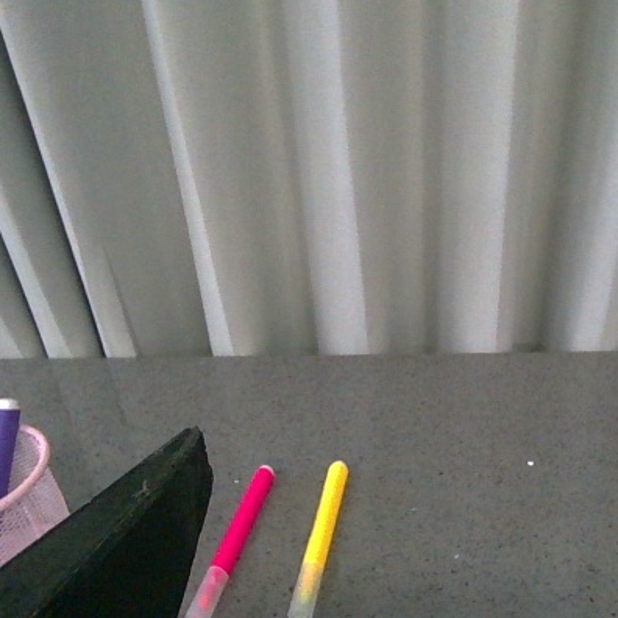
On a mirror-reversed display of this view, which side of the purple pen seen at (5, 420) would the pink pen seen at (200, 614) show up on, left or right? -> Left.
Suppose the robot wants the pink pen seen at (200, 614) dead centre in its view. Should it rotate the camera left or right? -> Left.
From the camera's view, which way would the purple pen seen at (5, 420) have to be slid to move it toward the gripper, right or left? -> Right.
